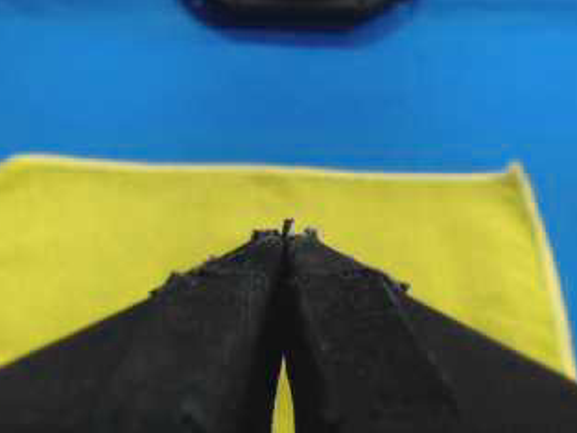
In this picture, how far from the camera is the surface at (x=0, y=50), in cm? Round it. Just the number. 68
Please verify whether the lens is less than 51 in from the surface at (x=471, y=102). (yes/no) yes
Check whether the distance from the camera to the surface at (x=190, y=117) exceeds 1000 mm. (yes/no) no
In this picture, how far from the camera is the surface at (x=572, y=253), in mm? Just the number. 549
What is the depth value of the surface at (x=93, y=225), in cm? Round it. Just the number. 56
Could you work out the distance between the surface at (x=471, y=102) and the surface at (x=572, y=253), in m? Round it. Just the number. 0.13
